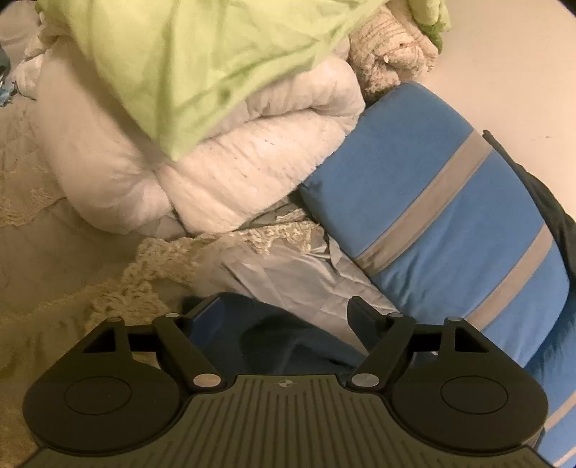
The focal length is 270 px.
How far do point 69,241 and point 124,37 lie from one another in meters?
0.206

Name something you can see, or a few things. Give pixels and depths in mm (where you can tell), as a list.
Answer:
- light green sheet (198, 72): 113 mm
- lace-edged bedspread (162, 259)
- rolled white fluffy blanket (234, 180): 282 mm

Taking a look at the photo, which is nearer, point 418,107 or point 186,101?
point 186,101

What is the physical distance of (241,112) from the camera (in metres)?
0.236

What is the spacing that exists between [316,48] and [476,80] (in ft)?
2.269

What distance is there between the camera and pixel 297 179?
34.1cm

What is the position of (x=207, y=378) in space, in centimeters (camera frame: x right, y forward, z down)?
(-2.0, 6.0, 3.5)

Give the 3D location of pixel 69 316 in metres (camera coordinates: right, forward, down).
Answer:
(-0.176, 0.158, 0.062)

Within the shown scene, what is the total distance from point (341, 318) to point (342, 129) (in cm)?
26.2

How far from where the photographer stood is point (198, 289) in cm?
24.0

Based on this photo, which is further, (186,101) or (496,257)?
(496,257)

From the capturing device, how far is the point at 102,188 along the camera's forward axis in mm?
174

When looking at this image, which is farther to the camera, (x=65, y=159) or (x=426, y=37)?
(x=426, y=37)

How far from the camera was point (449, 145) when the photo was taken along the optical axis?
0.328 metres

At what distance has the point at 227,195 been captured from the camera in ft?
0.943

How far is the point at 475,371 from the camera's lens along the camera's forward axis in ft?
0.174

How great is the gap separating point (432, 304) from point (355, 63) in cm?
39.5

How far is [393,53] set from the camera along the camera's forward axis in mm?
315
